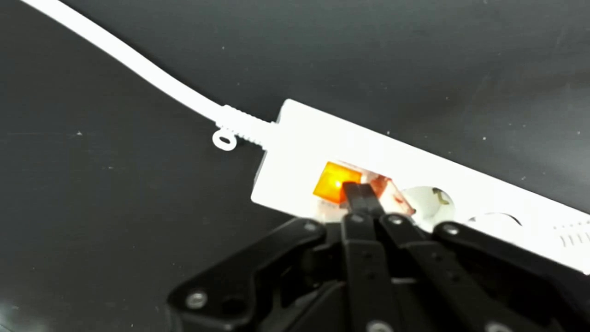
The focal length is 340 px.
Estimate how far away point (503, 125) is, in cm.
19.5
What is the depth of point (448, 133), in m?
0.20
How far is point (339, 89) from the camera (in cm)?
18.8
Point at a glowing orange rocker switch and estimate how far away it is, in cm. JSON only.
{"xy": [332, 181], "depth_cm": 16.7}
